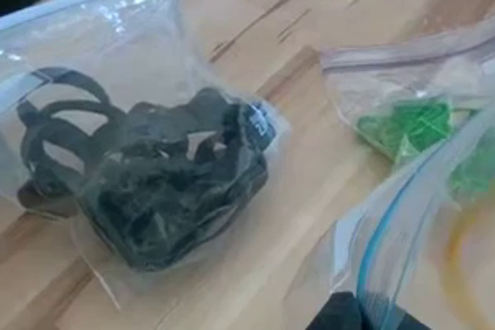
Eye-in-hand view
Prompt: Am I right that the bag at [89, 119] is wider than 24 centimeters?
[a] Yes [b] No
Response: b

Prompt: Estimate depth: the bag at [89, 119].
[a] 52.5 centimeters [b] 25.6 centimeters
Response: b

